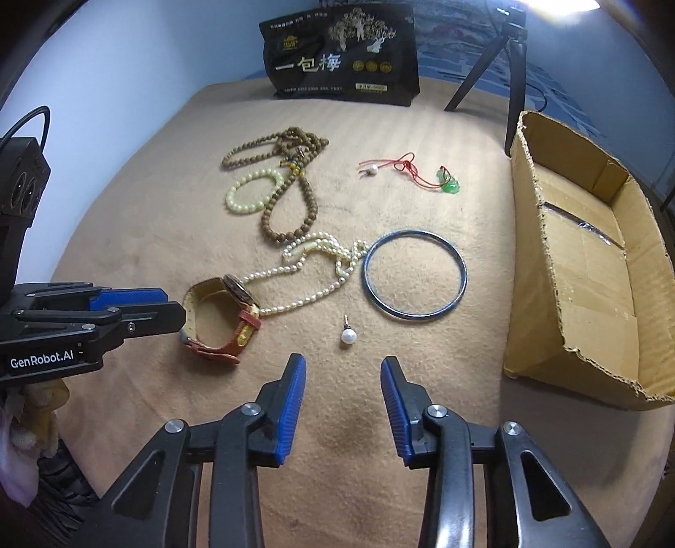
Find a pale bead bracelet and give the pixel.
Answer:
[249, 194]

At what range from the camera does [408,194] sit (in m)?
0.201

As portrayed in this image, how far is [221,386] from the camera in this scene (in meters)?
0.150

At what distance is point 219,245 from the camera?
0.201 m

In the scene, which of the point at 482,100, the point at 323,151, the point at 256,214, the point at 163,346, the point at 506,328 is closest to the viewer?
the point at 506,328

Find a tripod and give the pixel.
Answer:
(515, 51)

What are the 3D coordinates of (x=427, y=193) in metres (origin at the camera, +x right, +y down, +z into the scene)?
(0.074, -0.084, 0.200)

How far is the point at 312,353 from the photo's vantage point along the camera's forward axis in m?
0.153

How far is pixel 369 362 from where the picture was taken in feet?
0.480

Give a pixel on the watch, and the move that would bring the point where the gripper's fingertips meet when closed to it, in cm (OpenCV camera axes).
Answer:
(224, 316), offset (-8.3, -2.0, 4.1)

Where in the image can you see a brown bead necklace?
[291, 186]

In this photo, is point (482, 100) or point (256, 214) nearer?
point (256, 214)

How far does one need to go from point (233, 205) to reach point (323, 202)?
8.7cm

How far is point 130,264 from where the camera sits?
213 mm

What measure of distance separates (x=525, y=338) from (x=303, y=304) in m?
0.135

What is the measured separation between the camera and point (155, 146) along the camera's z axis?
0.345 meters

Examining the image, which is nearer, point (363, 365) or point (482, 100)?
point (363, 365)

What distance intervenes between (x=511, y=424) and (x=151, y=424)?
0.734 feet

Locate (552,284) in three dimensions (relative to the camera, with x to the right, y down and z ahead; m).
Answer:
(0.092, -0.004, 0.084)

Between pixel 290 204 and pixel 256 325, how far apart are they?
11.1 cm

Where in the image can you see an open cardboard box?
(591, 253)

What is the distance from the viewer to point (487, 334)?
0.143 metres

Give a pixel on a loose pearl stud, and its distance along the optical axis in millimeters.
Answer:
(348, 335), 150 millimeters
